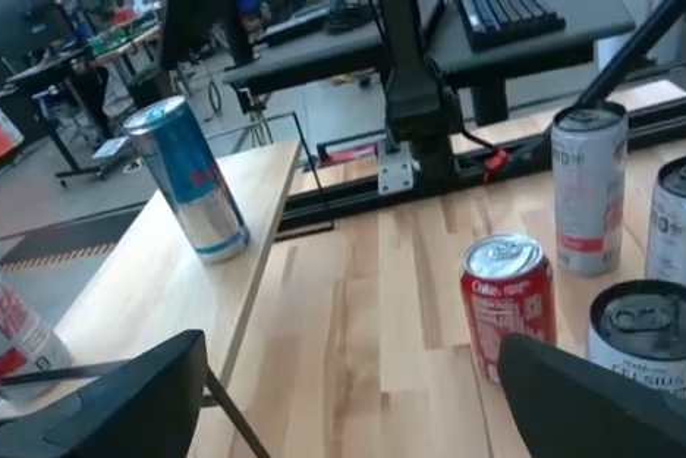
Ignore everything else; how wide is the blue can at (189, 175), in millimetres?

51 mm, roughly.

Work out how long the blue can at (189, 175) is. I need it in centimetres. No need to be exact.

Maybe 14 cm.

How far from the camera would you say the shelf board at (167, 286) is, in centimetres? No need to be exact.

Close to 42 cm.

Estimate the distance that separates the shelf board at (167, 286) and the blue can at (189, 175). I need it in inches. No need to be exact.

Just about 4 in.

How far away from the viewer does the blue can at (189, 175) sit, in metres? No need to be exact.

I'd estimate 0.39 m.

